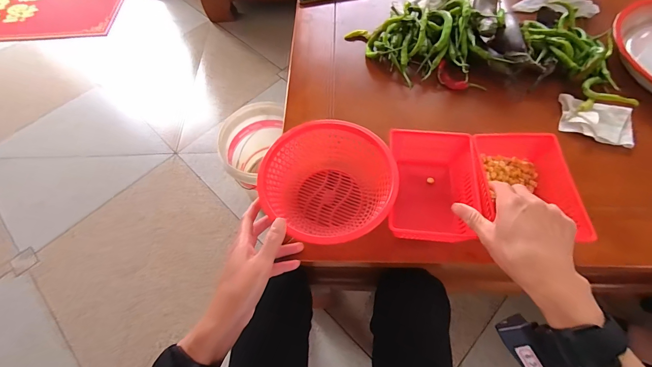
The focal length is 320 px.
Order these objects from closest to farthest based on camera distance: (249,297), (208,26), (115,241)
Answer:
(249,297) → (115,241) → (208,26)

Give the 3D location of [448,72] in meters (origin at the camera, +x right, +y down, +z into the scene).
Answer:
(0.230, -0.208, 0.606)

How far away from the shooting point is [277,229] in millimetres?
371

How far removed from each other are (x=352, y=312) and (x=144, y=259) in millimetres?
654

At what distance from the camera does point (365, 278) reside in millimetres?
659

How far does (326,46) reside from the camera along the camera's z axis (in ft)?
2.15

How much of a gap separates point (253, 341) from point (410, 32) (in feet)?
2.00

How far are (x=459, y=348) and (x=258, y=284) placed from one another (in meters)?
0.75

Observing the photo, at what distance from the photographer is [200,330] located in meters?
0.32

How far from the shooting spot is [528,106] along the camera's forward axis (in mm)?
559

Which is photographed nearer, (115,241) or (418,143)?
(418,143)

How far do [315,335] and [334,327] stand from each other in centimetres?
6.1

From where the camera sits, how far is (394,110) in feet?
2.00

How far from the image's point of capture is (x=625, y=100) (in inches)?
20.11

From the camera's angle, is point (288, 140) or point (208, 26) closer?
point (288, 140)

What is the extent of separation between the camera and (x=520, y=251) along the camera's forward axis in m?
0.32

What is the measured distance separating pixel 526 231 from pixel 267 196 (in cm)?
29.6

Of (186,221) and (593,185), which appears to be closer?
(593,185)

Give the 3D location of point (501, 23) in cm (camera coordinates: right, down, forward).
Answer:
(31.2, -28.4, 57.4)

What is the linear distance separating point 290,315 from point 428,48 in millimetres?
529

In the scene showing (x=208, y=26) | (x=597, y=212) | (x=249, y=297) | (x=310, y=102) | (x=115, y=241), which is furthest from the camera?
(x=208, y=26)

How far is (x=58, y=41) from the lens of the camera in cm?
150.9

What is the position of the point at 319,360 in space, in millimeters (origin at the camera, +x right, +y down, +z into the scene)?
(-17, 462, 843)
